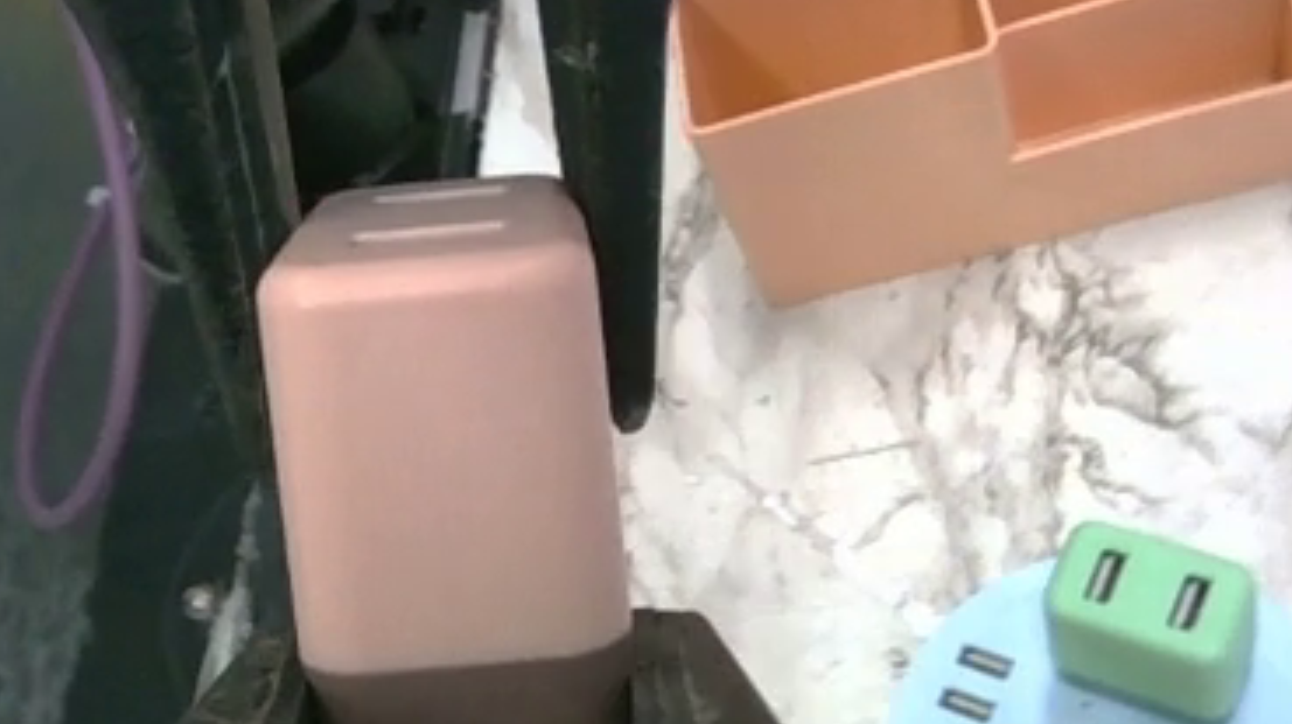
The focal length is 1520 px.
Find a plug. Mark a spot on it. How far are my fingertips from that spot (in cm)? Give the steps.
Where the fingertips would meet: pixel (494, 635), depth ~ 14.9 cm
Plug: pixel (1146, 596), depth ~ 32.1 cm
Ahead = object depth - fingertip depth = 32.1 - 14.9 = 17.2 cm
Right of the fingertips ~ 13.0 cm
Down from the fingertips ~ 1.3 cm
Total distance = sqrt(ahead**2 + right**2 + down**2) = sqrt(17.2**2 + 13.0**2 + 1.3**2) = 21.6 cm
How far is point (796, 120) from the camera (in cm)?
40.4
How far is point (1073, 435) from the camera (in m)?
0.425
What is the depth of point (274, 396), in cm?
11.3
